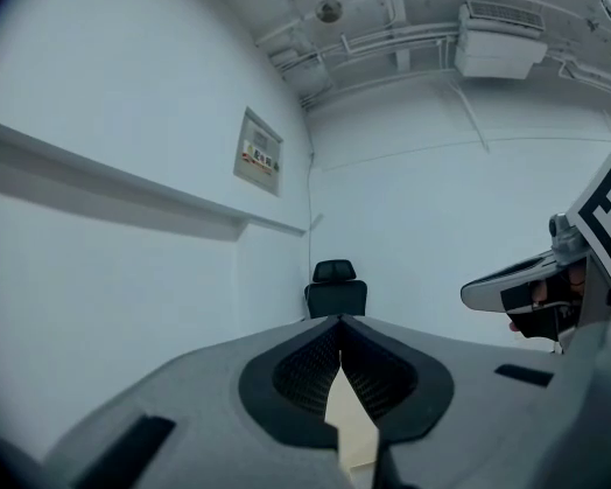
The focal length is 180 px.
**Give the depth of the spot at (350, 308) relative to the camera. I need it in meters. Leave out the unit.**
1.35

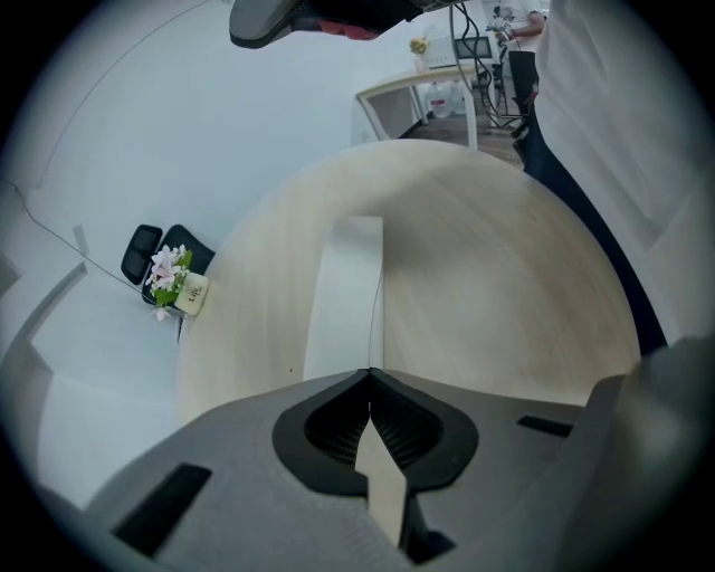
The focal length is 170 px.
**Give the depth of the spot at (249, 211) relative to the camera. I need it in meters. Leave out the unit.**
0.49

